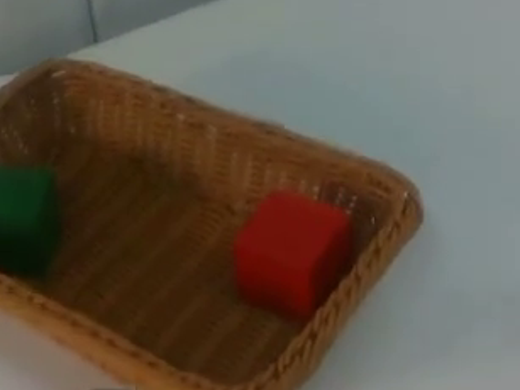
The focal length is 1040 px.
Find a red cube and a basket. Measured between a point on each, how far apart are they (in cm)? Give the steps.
Red cube: at (293, 248), depth ≈ 56.0 cm
Basket: at (165, 172), depth ≈ 68.5 cm
Gap in the image plane ≈ 7.7 cm
Depth gap = 68.5 - 56.0 = 12.5 cm
Straight-line distance = √(gap in the image plane² + depth gap²) = √(7.7² + 12.5²) = 14.7 cm
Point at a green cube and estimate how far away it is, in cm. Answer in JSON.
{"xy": [7, 216], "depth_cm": 60.1}
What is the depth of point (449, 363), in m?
0.570
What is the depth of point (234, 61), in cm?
80.4
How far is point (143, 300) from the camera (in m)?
0.612
